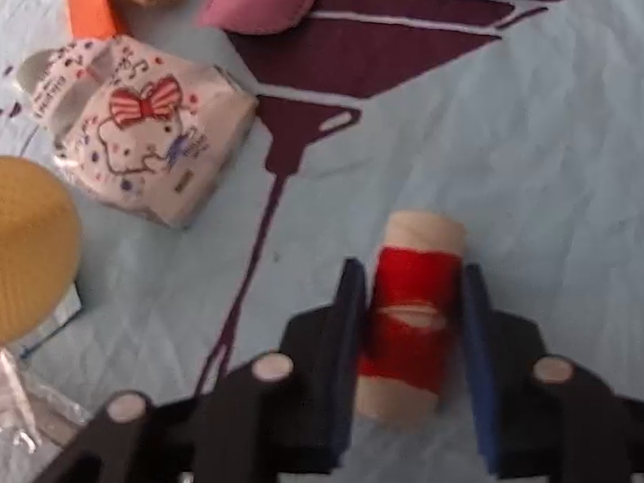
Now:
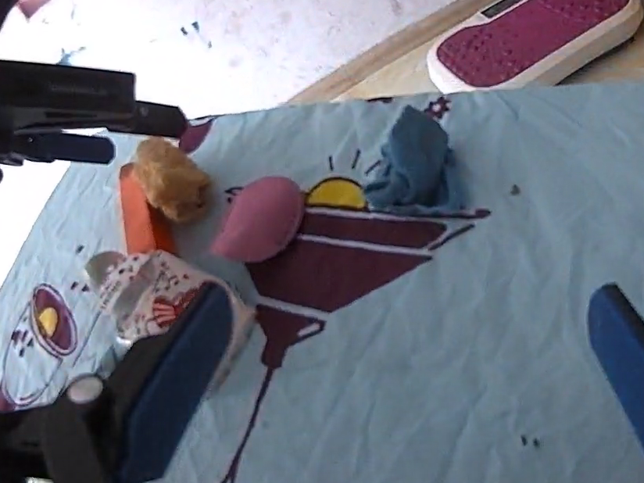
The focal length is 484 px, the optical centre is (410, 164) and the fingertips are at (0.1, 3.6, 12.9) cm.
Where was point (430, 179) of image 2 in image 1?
out of view
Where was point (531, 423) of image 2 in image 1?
out of view
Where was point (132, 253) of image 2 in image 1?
[83, 40]
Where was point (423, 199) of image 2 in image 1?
out of view
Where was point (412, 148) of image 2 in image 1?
out of view
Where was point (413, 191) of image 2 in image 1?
out of view
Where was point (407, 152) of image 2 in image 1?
out of view
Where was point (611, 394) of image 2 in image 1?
out of view
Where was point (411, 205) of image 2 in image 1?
out of view
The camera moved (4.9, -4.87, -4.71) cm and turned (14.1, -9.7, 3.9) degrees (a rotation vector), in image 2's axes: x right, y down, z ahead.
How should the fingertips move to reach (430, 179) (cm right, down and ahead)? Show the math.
Match in image 1: out of view, so can't triangulate
Estimated depth: about 21.8 cm
Right of the camera = (x - centre x) * depth / focal length = (430 - 410) * 21.8 / 484 = 0.9 cm
Down from the camera = (y - centre y) * depth / focal length = (179 - 164) * 21.8 / 484 = 0.7 cm
Offset = (right, down, depth) - fingertips = (0.9, 0.7, 21.8) - (0.1, 3.6, 12.9) = (0.8, -2.9, 8.9) cm
Between the fingers? no
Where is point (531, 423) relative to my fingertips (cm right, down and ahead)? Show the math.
Match in image 1: out of view, so can't triangulate
Estimated depth: about 15.0 cm
Right of the camera: about 4.3 cm
Down from the camera: about 9.2 cm
Offset = (right, down, depth) - fingertips = (4.3, 9.2, 15.0) - (0.1, 3.6, 12.9) = (4.2, 5.6, 2.1) cm
Between the fingers? no
